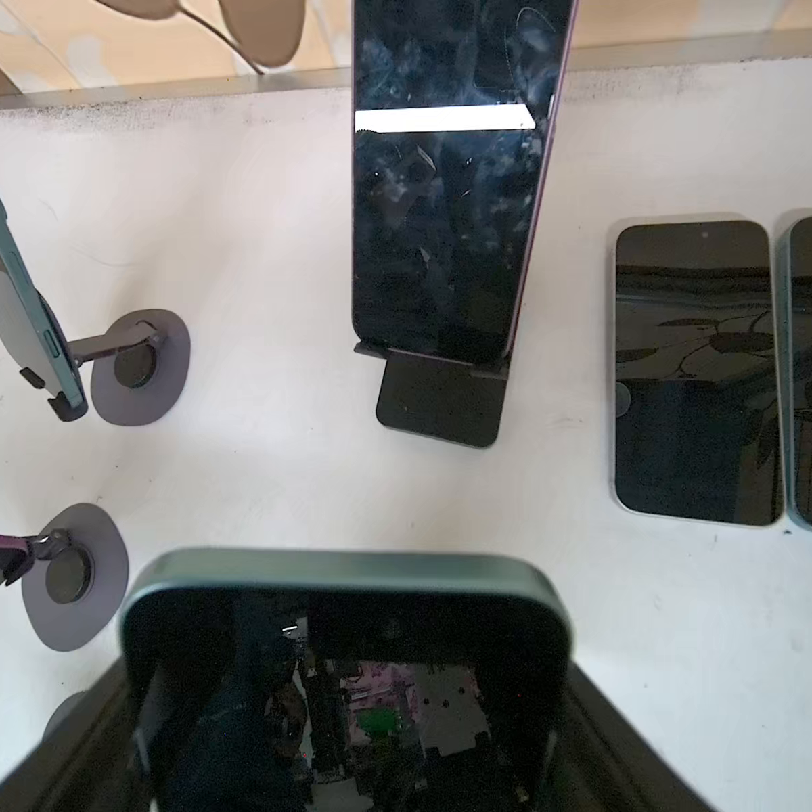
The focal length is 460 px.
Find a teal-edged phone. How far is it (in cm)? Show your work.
Position in the image: (340, 681)
Edges: (130, 680), (564, 680)
Size in the image = 564 − 130 = 434 px
Real size ≈ 6.8 cm
Depth = focal length × real size / size in the image = 460 × 6.8 / 434 = 7.2 cm
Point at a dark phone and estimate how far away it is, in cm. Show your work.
Position in the image: (696, 466)
Edges: (698, 222), (698, 518)
Size in the image = 518 − 222 = 296 px
Real size ≈ 14.6 cm
Depth = focal length × real size / size in the image = 460 × 14.6 / 296 = 22.7 cm
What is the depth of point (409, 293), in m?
0.195
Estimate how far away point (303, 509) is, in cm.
27.7
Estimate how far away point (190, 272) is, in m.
0.342
